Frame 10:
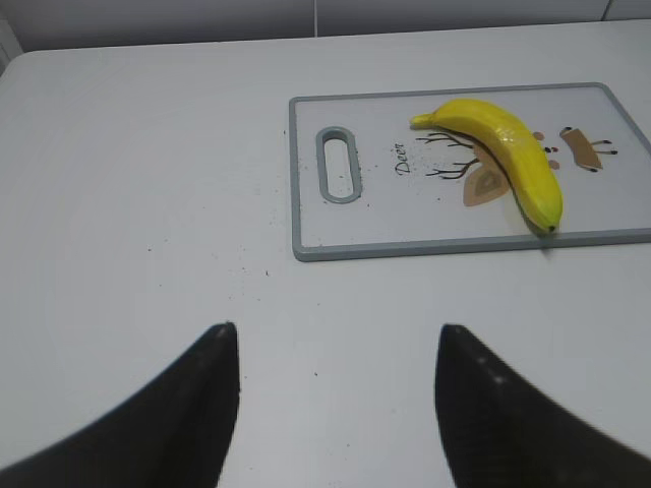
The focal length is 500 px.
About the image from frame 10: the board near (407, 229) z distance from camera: 434 mm
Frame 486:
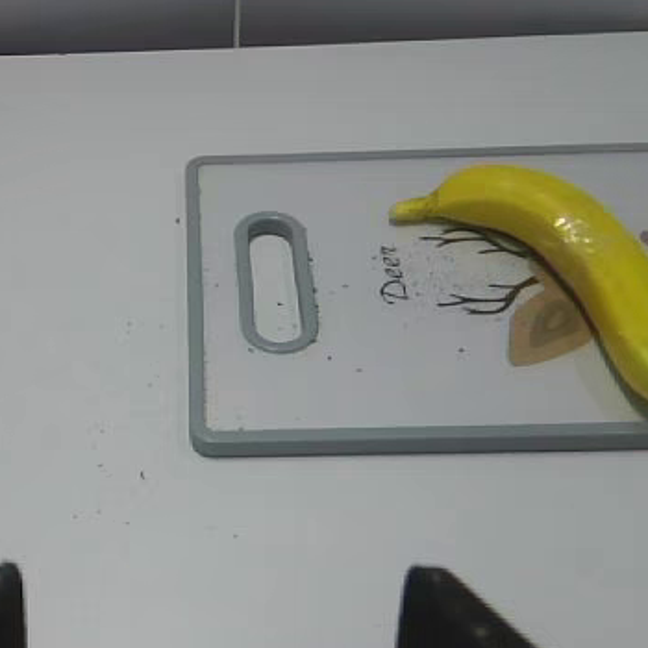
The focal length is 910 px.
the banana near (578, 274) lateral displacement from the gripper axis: right 188 mm
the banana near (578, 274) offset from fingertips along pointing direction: 349 mm
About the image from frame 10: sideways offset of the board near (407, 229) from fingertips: right 65 mm
